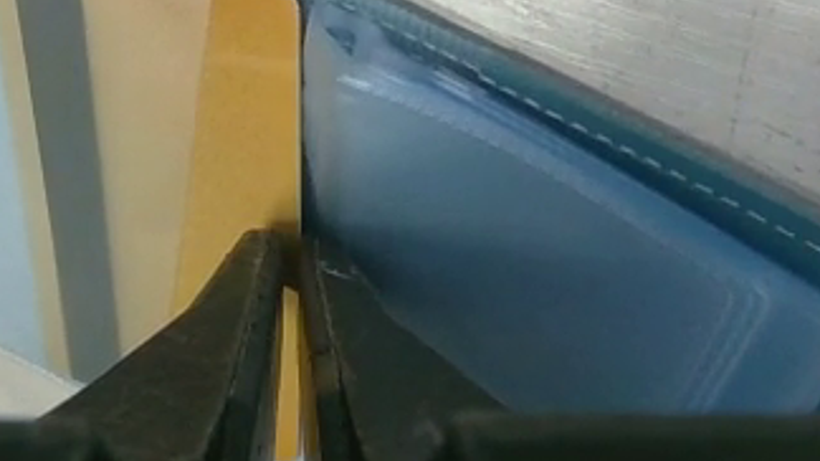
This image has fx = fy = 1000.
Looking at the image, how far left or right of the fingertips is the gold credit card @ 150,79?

Left 2.0 centimeters

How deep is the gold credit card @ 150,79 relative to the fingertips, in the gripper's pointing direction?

Around 1.7 centimeters

